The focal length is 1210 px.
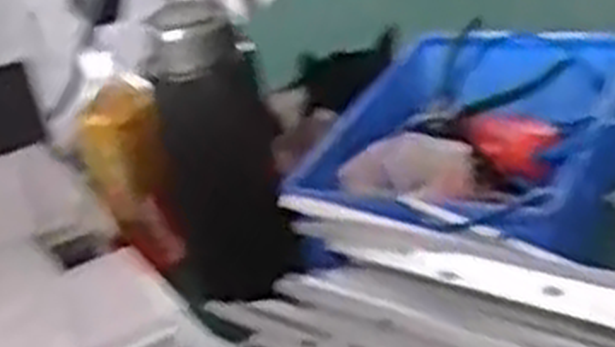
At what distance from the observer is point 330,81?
3.297 ft

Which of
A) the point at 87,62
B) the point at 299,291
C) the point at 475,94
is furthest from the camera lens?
the point at 475,94

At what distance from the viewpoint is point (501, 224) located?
2.497 feet

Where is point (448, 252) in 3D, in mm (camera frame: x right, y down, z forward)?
(80, 45, 687)

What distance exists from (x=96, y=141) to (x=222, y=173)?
0.10 metres

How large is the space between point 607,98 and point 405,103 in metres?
0.16

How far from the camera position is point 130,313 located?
0.59 m

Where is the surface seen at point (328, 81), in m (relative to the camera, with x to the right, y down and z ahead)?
(0.018, -0.077, 1.005)

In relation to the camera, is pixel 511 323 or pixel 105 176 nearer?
pixel 511 323

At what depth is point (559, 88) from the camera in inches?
37.84

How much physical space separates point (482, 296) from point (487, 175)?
8.63 inches

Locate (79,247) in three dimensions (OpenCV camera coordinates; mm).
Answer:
(-130, 42, 683)

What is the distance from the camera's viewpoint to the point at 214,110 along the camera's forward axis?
83.5 cm

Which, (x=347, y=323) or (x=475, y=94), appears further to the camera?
(x=475, y=94)

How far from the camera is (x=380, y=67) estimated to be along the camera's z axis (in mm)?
1007

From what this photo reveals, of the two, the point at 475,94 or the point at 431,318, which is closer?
the point at 431,318

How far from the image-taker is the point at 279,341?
0.72 m

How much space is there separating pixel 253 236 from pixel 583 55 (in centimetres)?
30.6

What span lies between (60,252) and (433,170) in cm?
28.4

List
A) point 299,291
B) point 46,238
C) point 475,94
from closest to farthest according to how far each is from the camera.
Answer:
point 46,238 → point 299,291 → point 475,94

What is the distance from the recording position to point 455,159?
0.84 m

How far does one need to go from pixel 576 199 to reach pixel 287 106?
0.29 metres

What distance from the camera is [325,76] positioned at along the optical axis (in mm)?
1007
